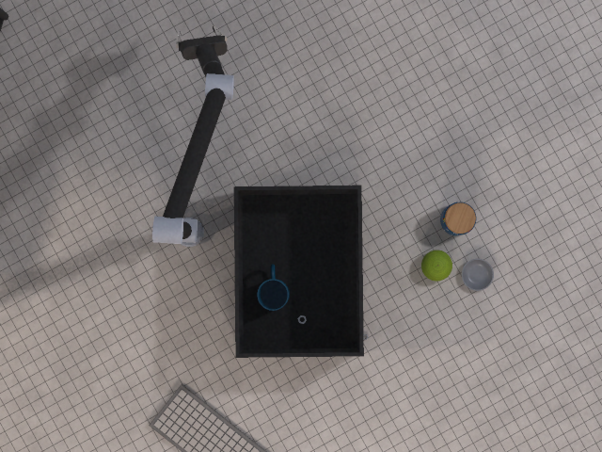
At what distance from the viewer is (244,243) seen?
12.610ft

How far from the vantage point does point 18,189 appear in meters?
3.855

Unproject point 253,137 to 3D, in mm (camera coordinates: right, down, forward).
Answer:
(-118, -219, 3854)

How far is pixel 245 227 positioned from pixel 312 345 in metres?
0.337

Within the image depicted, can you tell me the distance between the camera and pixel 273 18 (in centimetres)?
386.4

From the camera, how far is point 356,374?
150.94 inches

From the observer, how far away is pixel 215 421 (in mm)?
3816

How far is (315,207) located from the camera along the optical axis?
384.5 centimetres

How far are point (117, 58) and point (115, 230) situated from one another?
1.403ft

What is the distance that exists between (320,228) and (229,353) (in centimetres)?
38.3

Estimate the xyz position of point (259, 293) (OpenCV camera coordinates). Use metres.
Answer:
(-0.102, 0.164, 3.766)

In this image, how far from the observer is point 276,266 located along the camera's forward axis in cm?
384.1

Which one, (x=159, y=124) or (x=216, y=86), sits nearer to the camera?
(x=216, y=86)

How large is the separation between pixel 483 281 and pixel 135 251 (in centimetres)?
86.7

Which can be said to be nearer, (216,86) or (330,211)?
(216,86)

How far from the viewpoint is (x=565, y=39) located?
3856 millimetres

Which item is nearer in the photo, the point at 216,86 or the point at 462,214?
the point at 216,86
